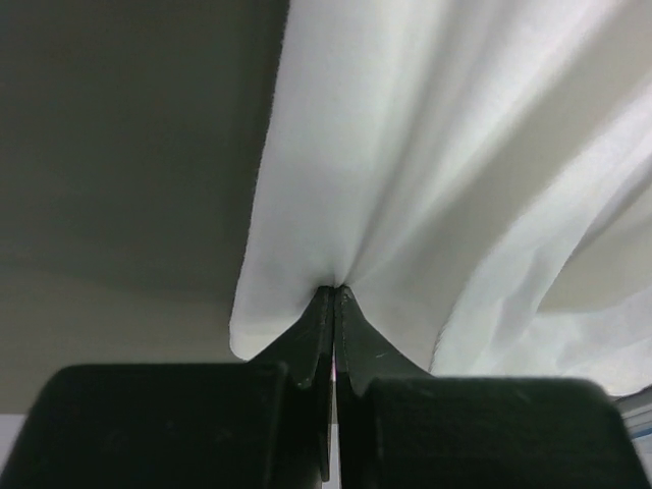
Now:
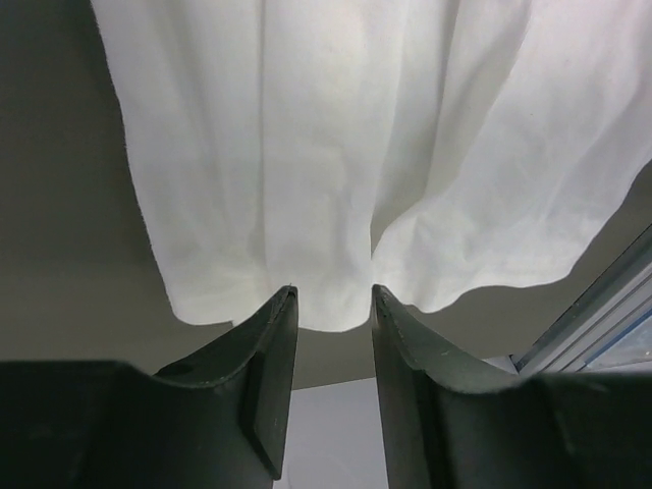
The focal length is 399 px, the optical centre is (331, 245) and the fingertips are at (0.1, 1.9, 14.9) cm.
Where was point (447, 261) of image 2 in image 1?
[537, 362]
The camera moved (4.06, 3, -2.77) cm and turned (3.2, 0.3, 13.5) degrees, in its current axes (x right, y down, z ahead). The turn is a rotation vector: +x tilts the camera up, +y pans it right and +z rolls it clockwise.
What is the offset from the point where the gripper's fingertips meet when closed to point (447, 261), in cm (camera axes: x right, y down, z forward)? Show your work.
Match in image 1: (537, 362)
Lens distortion: small
With the camera's turn undone = (537, 362) rotated by (-3.2, -0.3, -13.5) degrees = (562, 334)
Disparity in x = 562 - 447 = 115 px
Pixels from centre = 562 - 331 = 231 px
Depth = (focal length × move right - pixels from centre × move ahead) / disparity = (399 × 4.06 - 231 × (-2.77)) / 115 = (1619.94 - (-639.87)) / 115 = 2259.81 / 115 = 19.7 cm
Right of the camera = (x - centre x) × depth / focal length = (447 - 331) × 19.7 / 399 = 5.7 cm
Down from the camera = (y - centre y) × depth / focal length = (261 - 245) × 19.7 / 399 = 0.8 cm
Offset = (right, down, depth) - fingertips = (5.7, 0.8, 19.7) - (0.1, 1.9, 14.9) = (5.6, -1.1, 4.8) cm
If I closed now, would that point be between the fingertips? no
